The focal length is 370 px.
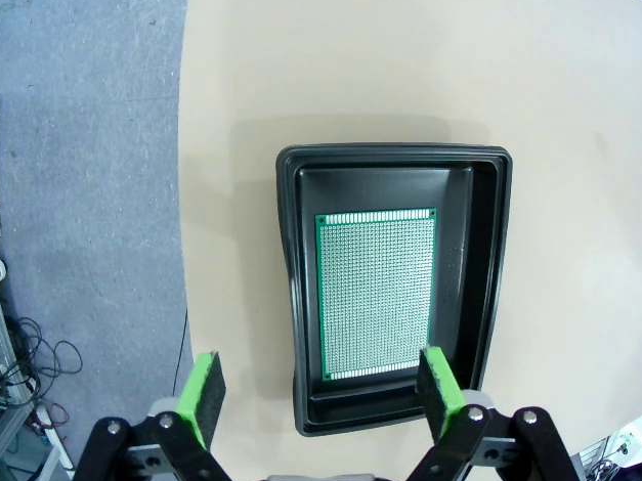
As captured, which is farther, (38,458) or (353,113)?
(38,458)

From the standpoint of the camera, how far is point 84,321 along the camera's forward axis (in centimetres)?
109.1

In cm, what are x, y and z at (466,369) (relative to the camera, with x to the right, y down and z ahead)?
(10.9, 9.6, 24.9)

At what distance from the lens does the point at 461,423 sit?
0.294 feet

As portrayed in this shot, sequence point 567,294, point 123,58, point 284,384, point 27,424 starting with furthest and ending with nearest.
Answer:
1. point 27,424
2. point 123,58
3. point 567,294
4. point 284,384

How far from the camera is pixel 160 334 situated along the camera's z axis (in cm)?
114.7

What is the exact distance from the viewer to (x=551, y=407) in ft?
1.043

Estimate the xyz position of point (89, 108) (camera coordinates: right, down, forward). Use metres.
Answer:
(-0.709, -0.405, 0.926)

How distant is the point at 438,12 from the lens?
202 millimetres

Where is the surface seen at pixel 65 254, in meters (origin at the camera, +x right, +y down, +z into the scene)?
(-0.853, 0.044, 1.024)

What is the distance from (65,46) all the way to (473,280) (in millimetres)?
1273

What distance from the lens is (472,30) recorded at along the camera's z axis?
209mm

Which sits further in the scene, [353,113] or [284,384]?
[284,384]

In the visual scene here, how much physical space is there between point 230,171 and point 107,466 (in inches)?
6.69

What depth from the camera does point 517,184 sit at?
242 mm

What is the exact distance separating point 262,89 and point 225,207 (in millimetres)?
72

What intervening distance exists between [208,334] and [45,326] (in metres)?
1.285

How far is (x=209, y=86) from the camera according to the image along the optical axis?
193mm

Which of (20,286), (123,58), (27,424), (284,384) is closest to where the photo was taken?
(284,384)

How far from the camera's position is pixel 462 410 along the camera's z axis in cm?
9.5

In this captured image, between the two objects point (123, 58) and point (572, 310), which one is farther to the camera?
point (123, 58)

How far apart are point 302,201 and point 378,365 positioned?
5.22 inches

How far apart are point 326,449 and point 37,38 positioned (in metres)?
1.369
